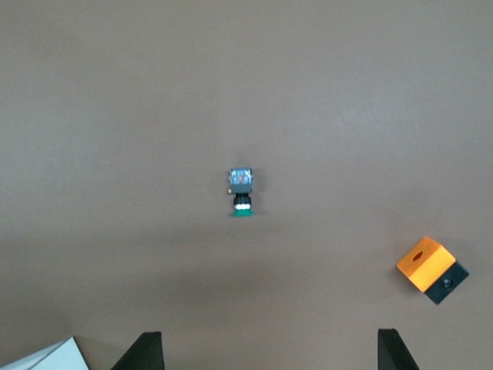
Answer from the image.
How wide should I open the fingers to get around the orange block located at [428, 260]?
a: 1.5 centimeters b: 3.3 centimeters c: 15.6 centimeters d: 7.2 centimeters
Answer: d
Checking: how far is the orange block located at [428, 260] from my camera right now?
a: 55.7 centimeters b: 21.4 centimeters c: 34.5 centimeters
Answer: a
